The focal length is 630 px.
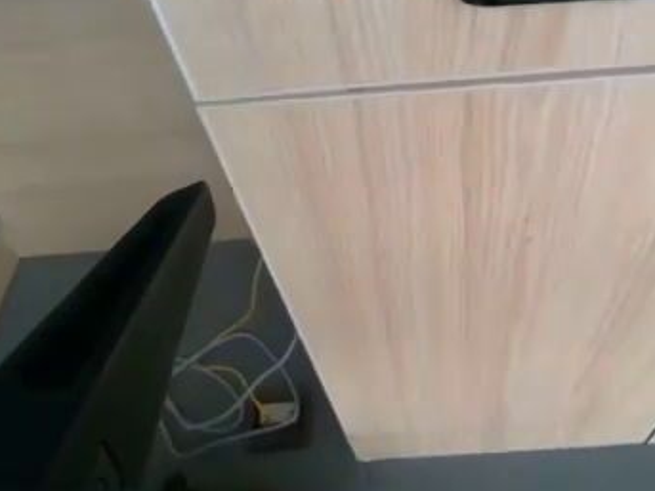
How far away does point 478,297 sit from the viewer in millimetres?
589

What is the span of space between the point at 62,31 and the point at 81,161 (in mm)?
281

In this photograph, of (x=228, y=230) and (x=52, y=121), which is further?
(x=228, y=230)

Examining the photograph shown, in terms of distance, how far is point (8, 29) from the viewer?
96.8cm

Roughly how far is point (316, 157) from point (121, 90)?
2.398 feet

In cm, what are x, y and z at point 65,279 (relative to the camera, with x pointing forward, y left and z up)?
(138.7, 53.0, -7.0)

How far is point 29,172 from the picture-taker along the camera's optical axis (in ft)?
4.004

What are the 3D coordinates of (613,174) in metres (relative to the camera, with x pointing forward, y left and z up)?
(0.438, -0.212, 0.052)

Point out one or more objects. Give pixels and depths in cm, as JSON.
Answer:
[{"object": "drawer fronts", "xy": [570, 245], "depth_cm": 51.3}]

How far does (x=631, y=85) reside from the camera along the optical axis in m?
0.366

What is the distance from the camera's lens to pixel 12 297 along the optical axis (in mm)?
1382

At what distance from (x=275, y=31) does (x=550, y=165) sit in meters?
0.213

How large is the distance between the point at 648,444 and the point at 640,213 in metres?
0.689

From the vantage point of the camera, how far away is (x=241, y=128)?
0.401 meters

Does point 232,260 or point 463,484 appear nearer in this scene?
point 463,484

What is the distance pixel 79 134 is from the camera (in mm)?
1137

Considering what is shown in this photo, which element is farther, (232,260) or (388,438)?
(232,260)

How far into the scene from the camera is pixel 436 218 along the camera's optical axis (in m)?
0.481
